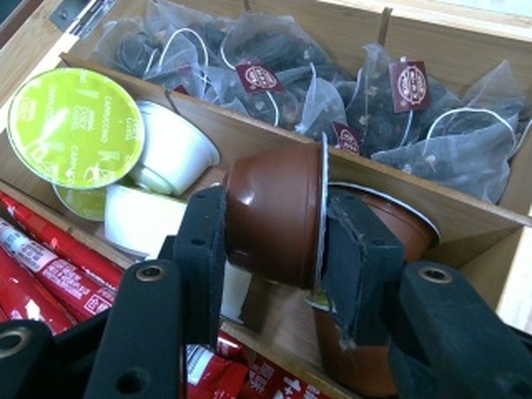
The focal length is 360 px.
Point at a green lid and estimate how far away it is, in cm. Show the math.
Pixel: (75, 120)
Edges: (76, 68), (76, 187)
Apparent size = 187 - 68 = 119 px
Physical size: about 5.2 cm
Distance from the camera = focal length * physical size / apparent size = 360 * 5.2 / 119 = 15.7 cm
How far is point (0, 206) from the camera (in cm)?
17.7
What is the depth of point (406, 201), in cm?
13.0
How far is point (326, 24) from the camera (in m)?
0.167
